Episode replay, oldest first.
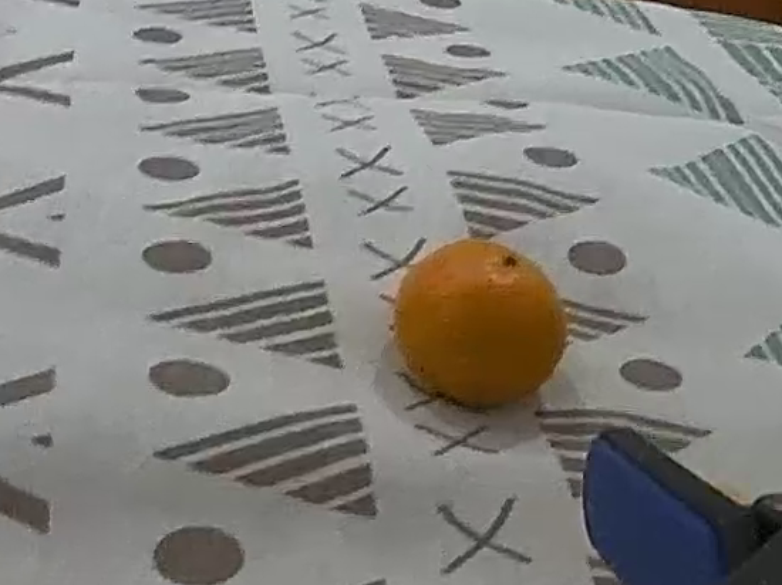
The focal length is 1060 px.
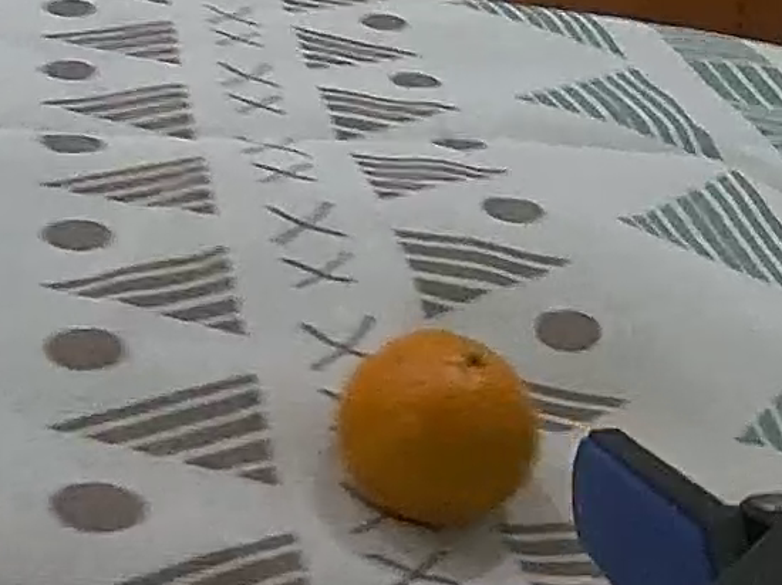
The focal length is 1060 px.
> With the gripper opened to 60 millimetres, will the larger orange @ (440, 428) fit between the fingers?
Yes
